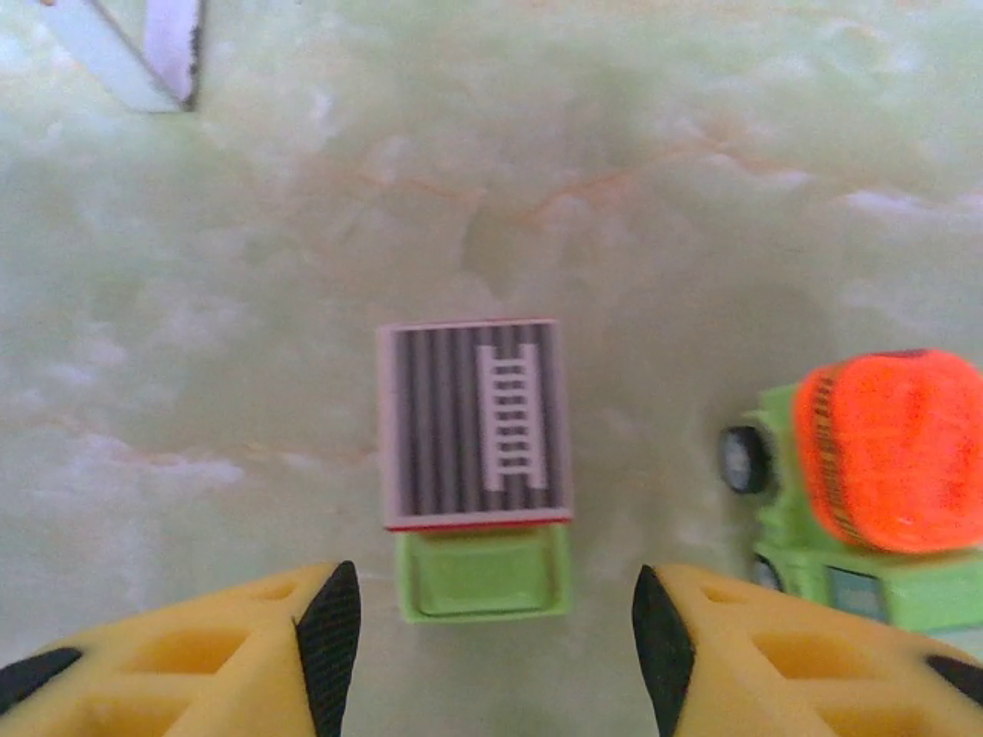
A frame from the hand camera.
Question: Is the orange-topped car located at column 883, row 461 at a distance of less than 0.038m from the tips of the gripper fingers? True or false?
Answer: False.

